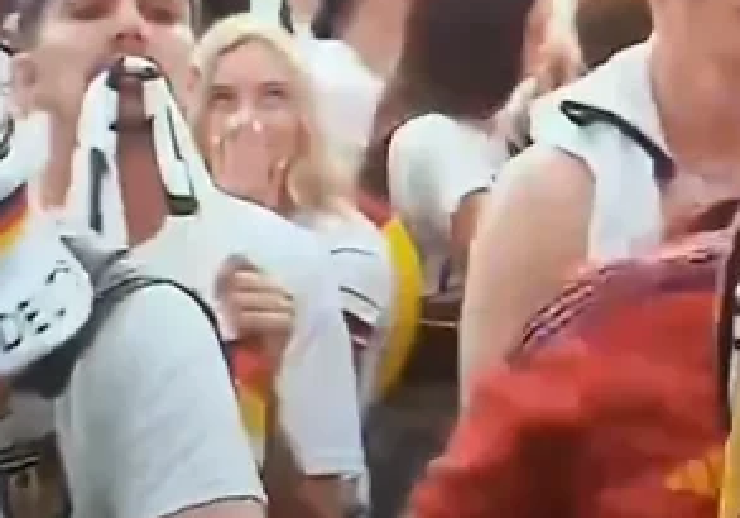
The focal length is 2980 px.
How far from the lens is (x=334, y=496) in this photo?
128 inches

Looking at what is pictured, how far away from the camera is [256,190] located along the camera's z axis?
3765 millimetres

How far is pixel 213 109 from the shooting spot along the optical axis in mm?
3880

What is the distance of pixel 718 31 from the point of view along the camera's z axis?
3320 mm

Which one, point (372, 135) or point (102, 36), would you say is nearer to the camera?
point (102, 36)

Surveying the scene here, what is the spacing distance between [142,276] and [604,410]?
374mm

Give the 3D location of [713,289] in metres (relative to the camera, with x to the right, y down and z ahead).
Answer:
(0.26, 0.02, 2.24)

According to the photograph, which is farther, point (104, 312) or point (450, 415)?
point (450, 415)

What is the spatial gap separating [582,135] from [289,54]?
0.76 meters

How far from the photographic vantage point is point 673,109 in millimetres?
3323

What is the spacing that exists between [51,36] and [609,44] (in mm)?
803

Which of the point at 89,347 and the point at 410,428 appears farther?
the point at 410,428

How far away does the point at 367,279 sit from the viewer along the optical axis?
12.3 feet

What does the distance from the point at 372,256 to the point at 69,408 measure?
157 centimetres

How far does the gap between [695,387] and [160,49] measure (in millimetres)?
1624

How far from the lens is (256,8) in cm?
522

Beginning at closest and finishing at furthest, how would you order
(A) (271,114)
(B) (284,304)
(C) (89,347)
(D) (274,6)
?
(C) (89,347) → (B) (284,304) → (A) (271,114) → (D) (274,6)

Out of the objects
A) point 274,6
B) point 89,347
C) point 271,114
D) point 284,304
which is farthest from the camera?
point 274,6

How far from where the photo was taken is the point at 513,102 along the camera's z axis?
14.2 feet

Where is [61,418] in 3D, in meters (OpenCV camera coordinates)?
(-0.23, 0.12, 2.23)

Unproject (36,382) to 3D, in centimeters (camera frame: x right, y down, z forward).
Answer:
(-25, 9, 221)

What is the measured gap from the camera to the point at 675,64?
3338 millimetres

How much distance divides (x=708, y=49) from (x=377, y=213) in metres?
0.88
